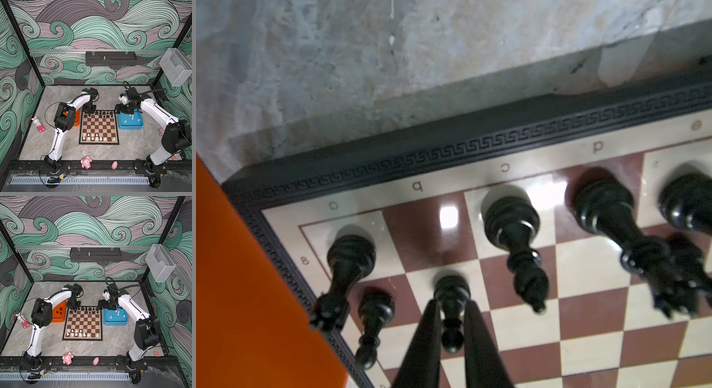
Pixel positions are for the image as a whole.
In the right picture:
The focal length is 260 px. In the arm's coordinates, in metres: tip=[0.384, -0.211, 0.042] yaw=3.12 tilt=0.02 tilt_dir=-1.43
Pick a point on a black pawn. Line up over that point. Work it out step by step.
Black pawn: at (451, 288)
Spot straight below the gripper: (448, 284)
Error right in the picture ≈ 0.001 m
Error up in the picture ≈ -0.003 m
Picture right, in the arm's axes = (cos(yaw), sin(yaw)) = (cos(3.12), sin(3.12)) = (-1.000, 0.022)
Picture up, in the arm's axes = (-sin(yaw), cos(yaw)) = (-0.022, -1.000)
Move = error right × picture right + error up × picture up = 0.001 × (-1.000, 0.022) + (-0.003) × (-0.022, -1.000) = (-0.001, 0.003) m
New position = tip + move = (0.384, -0.211) + (-0.001, 0.003) = (0.383, -0.208) m
Distance to move = √((-0.001)² + 0.003²) = 0.003 m
Lined up to begin with (within 0.02 m)? 0.003 < 0.02, so yes
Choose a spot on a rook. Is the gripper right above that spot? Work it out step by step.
Rook: at (349, 257)
Spot straight below the gripper: (448, 284)
Error right in the picture ≈ -0.035 m
Error up in the picture ≈ 0.017 m
Picture right, in the arm's axes = (cos(yaw), sin(yaw)) = (cos(3.12), sin(3.12)) = (-1.000, 0.022)
Picture up, in the arm's axes = (-sin(yaw), cos(yaw)) = (-0.022, -1.000)
Move = error right × picture right + error up × picture up = -0.035 × (-1.000, 0.022) + 0.017 × (-0.022, -1.000) = (0.035, -0.018) m
New position = tip + move = (0.384, -0.211) + (0.035, -0.018) = (0.419, -0.229) m
Distance to move = √(0.035² + (-0.018)²) = 0.039 m
Lined up (within 0.02 m)? 0.039 ≥ 0.02, so no
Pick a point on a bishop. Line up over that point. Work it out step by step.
Bishop: at (514, 230)
Spot straight below the gripper: (448, 284)
Error right in the picture ≈ 0.022 m
Error up in the picture ≈ 0.030 m
Picture right, in the arm's axes = (cos(yaw), sin(yaw)) = (cos(3.12), sin(3.12)) = (-1.000, 0.022)
Picture up, in the arm's axes = (-sin(yaw), cos(yaw)) = (-0.022, -1.000)
Move = error right × picture right + error up × picture up = 0.022 × (-1.000, 0.022) + 0.030 × (-0.022, -1.000) = (-0.023, -0.030) m
New position = tip + move = (0.384, -0.211) + (-0.023, -0.030) = (0.361, -0.241) m
Distance to move = √((-0.023)² + (-0.030)²) = 0.038 m
Lined up to begin with (within 0.02 m)? 0.038 ≥ 0.02, so no
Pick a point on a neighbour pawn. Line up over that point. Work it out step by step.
Neighbour pawn: at (376, 306)
Spot straight below the gripper: (448, 284)
Error right in the picture ≈ -0.030 m
Error up in the picture ≈ -0.012 m
Picture right, in the arm's axes = (cos(yaw), sin(yaw)) = (cos(3.12), sin(3.12)) = (-1.000, 0.022)
Picture up, in the arm's axes = (-sin(yaw), cos(yaw)) = (-0.022, -1.000)
Move = error right × picture right + error up × picture up = -0.030 × (-1.000, 0.022) + (-0.012) × (-0.022, -1.000) = (0.030, 0.011) m
New position = tip + move = (0.384, -0.211) + (0.030, 0.011) = (0.414, -0.200) m
Distance to move = √(0.030² + 0.011²) = 0.032 m
Lined up to begin with (within 0.02 m)? 0.032 ≥ 0.02, so no
